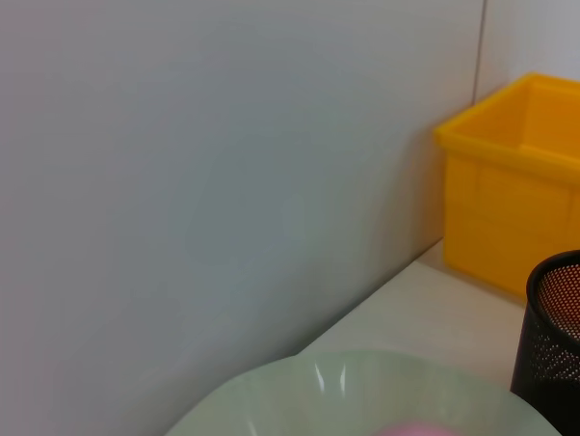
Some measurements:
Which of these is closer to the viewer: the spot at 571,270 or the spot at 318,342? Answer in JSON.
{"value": "spot at 571,270"}

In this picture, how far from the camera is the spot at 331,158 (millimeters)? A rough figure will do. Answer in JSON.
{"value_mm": 367}

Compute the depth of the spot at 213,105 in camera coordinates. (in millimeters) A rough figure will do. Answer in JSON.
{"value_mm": 288}

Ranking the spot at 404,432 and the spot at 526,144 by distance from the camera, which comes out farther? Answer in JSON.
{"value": "spot at 526,144"}

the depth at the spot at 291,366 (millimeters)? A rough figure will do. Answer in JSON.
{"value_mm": 312}

